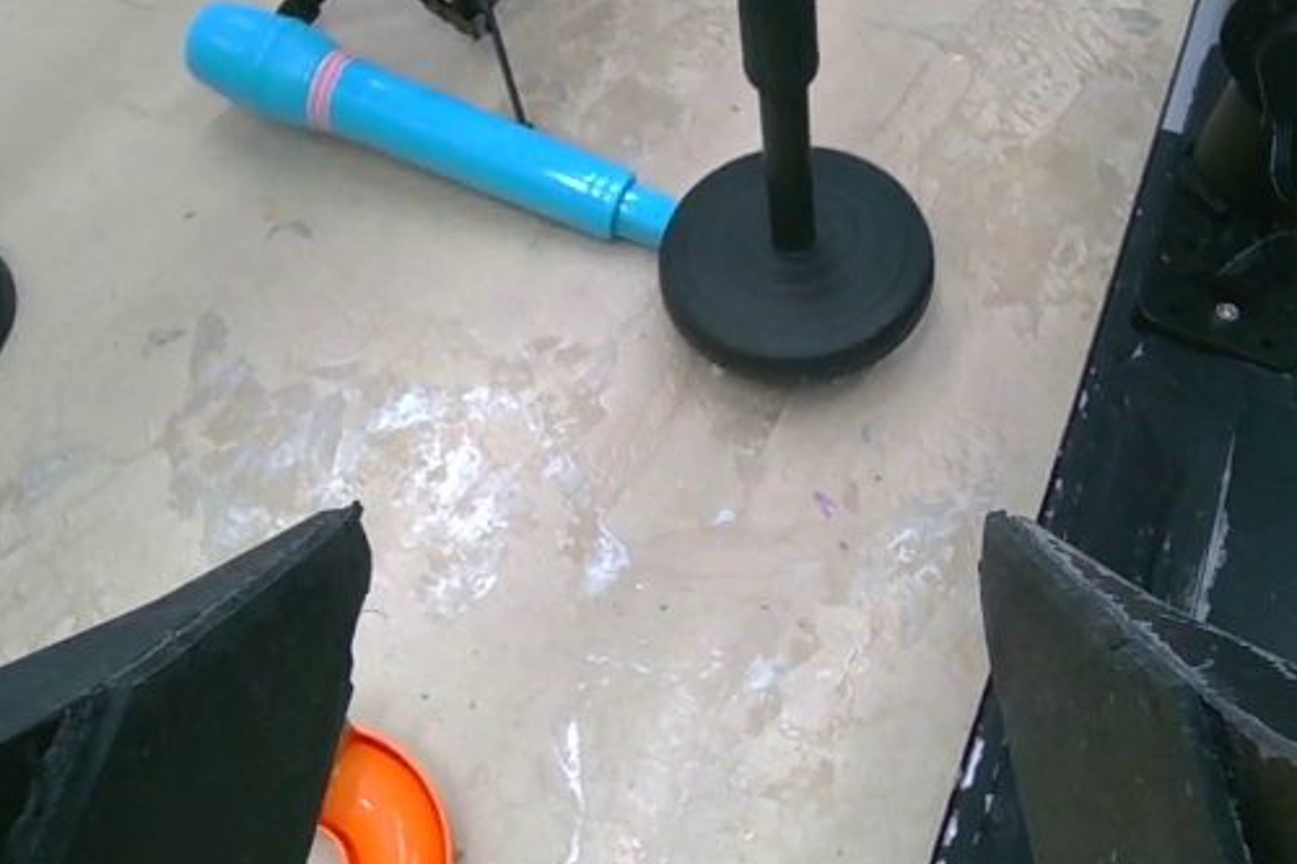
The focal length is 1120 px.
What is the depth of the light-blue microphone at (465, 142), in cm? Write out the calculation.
Actual size: about 23.3 cm
Opposite edges: (187, 31), (668, 223)
Apparent size = sqrt((668 - 187)^2 + (223 - 31)^2) = 518 px
Distance from the camera = focal length * actual size / apparent size = 1120 * 23.3 / 518 = 50.4 cm
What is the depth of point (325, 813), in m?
0.34
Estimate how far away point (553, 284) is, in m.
0.48
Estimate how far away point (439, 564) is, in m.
0.40
